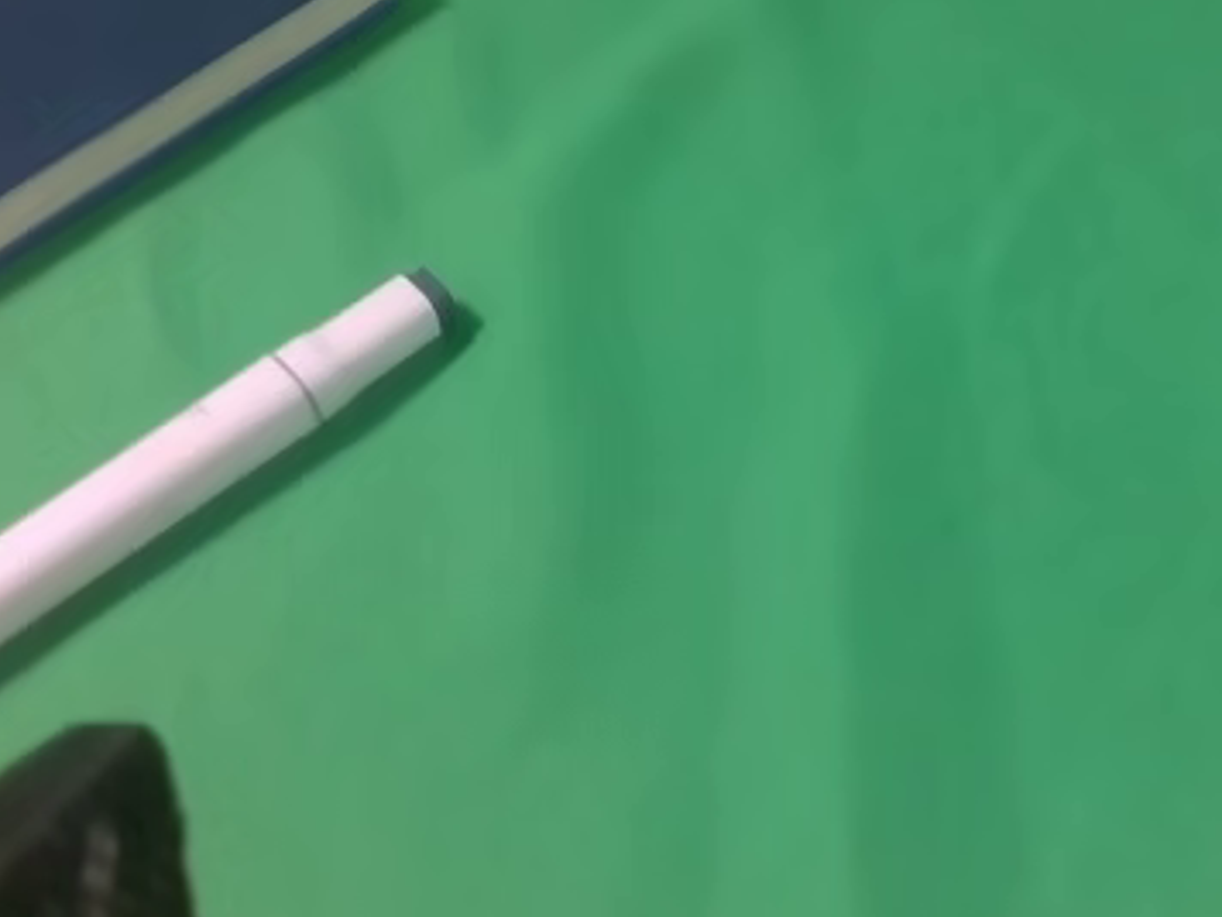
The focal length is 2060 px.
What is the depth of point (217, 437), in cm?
41.6
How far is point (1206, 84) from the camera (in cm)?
49.1
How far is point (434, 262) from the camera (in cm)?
46.5
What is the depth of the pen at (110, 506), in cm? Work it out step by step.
Physical size ~ 1.7 cm
Edges: (90, 476), (138, 547)
Size in pixels = sqrt((138 - 90)**2 + (547 - 476)**2) = 86 px
Depth = focal length * physical size / size in pixels = 2060 * 1.7 / 86 = 40.7 cm
